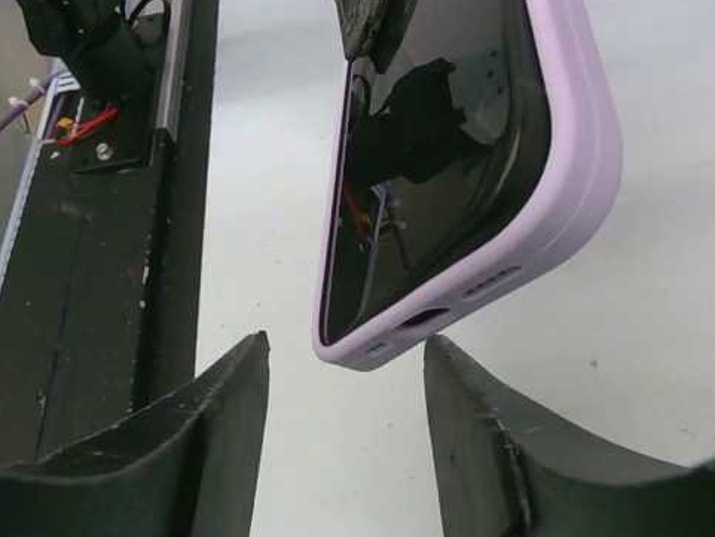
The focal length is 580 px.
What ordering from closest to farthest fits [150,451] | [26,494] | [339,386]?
[26,494] < [150,451] < [339,386]

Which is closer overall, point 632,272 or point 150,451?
point 150,451

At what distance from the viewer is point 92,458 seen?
72 mm

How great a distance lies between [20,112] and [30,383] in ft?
0.940

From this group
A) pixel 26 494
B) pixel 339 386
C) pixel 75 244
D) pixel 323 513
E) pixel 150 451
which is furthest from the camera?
pixel 75 244

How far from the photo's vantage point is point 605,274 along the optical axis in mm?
361

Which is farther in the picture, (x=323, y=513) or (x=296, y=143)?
(x=296, y=143)

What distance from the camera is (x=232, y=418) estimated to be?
4.15 inches

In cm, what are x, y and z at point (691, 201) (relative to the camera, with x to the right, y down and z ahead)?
(21.8, -4.3, 37.9)

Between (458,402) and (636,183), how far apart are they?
0.347 metres

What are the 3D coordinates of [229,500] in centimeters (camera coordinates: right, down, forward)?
(-2.3, 4.2, 10.3)

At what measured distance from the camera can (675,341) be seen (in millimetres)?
331

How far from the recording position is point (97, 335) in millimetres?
394

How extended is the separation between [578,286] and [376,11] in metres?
0.260

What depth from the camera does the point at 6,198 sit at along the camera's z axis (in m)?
0.489

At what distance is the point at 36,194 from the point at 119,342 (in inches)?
7.04

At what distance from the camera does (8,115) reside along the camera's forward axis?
0.526 metres

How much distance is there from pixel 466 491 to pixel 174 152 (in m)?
0.452

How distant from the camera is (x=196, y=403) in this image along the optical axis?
9.7cm

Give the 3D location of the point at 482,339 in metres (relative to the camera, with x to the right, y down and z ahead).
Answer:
(0.075, 0.043, 0.351)

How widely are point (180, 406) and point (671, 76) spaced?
46.6 centimetres

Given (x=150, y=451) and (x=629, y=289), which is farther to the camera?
(x=629, y=289)

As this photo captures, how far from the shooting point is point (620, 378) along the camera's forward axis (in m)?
0.325
